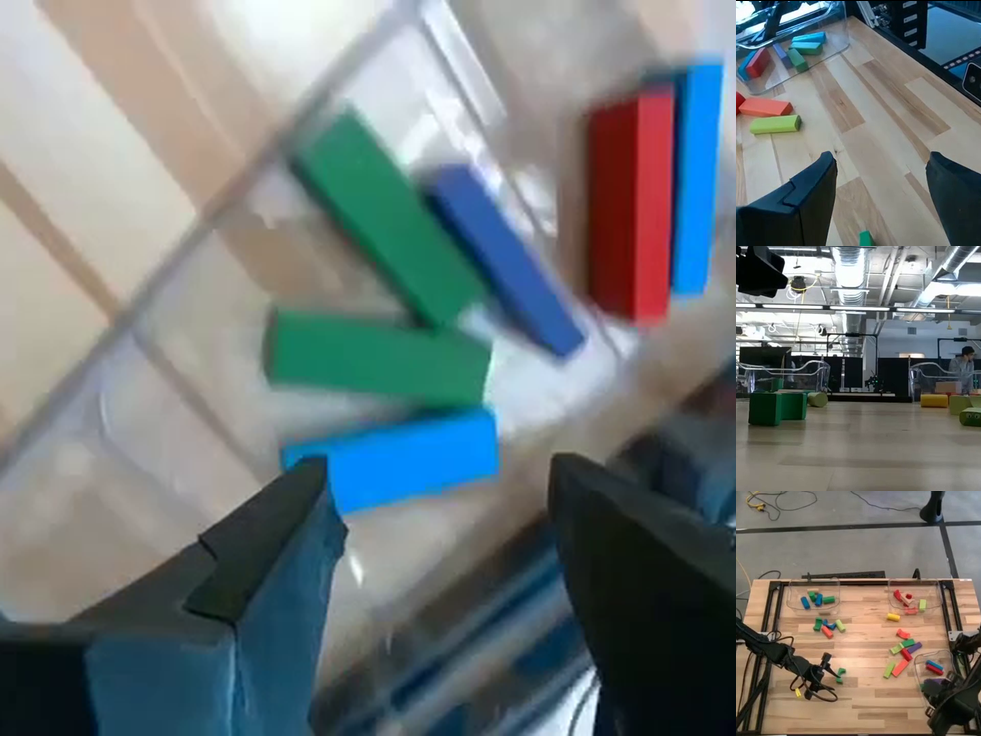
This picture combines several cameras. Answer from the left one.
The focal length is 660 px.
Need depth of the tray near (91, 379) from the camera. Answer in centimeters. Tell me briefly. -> The tray near (91, 379) lies at roughly 20.9 centimeters from the camera.
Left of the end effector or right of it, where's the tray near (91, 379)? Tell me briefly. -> In this image, the tray near (91, 379) sits on the gripper's left.
